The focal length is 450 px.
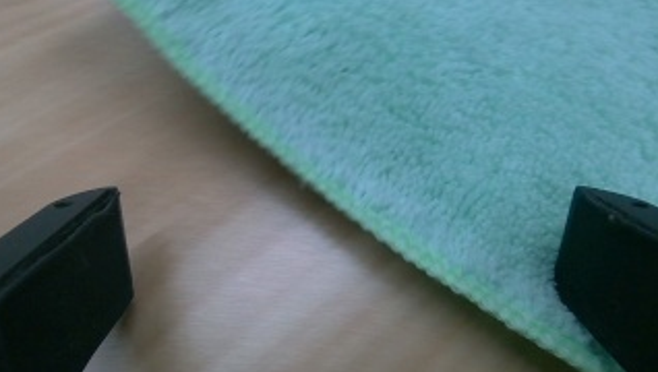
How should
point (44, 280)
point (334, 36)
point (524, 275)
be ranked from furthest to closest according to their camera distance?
point (334, 36)
point (524, 275)
point (44, 280)

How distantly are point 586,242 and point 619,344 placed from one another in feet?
0.06

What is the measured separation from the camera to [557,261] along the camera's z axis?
88 millimetres

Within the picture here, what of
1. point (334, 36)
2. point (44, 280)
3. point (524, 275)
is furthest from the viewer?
point (334, 36)

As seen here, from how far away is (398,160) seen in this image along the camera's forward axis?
98 mm

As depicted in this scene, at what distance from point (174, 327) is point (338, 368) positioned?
0.04m

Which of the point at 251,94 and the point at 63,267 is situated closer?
the point at 63,267

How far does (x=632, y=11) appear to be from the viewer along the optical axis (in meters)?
0.12

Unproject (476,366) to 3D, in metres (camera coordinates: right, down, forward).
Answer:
(0.030, 0.037, 0.091)

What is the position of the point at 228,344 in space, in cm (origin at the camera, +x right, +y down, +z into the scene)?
(-2.1, 3.3, 9.2)

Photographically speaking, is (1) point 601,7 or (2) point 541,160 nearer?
(2) point 541,160

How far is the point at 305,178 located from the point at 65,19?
90 millimetres

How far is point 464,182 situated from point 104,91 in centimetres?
9.4

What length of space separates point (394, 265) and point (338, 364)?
24mm

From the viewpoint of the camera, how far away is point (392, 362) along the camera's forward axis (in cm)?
9.1

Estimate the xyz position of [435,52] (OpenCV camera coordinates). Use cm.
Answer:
(2.6, -3.2, 11.1)

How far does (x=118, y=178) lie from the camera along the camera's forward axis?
0.352ft

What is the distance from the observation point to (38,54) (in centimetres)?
12.3

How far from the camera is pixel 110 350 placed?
0.297ft

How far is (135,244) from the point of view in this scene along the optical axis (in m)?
0.10

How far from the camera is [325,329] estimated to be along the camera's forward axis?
3.68 inches

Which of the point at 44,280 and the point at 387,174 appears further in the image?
the point at 387,174
